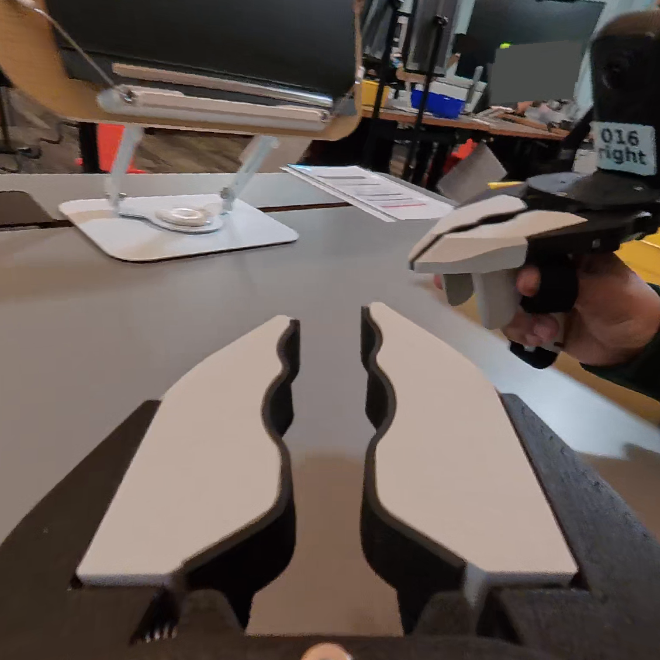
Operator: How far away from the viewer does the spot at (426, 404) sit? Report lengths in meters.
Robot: 0.091 meters
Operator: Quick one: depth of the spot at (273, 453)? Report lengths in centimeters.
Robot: 8.0 centimeters
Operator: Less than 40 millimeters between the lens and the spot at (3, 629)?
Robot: no
